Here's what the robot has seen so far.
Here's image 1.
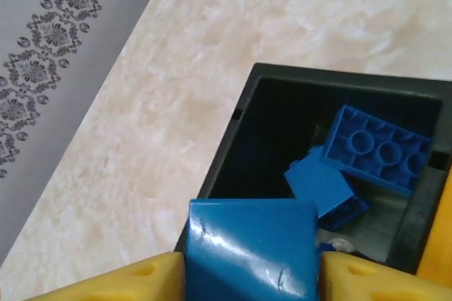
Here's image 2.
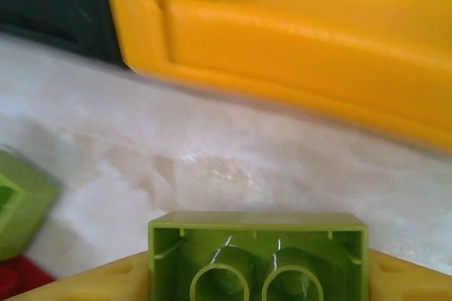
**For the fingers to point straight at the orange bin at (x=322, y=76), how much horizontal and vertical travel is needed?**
Right: 1.9 centimeters / up: 4.5 centimeters

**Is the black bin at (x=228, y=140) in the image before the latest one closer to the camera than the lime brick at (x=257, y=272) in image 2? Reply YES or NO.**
NO

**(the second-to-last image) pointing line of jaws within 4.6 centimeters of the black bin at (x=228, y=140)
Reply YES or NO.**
YES

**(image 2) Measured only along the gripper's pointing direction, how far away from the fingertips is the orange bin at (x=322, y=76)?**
2.4 centimeters

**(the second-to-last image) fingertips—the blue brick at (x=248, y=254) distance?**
0.9 centimeters

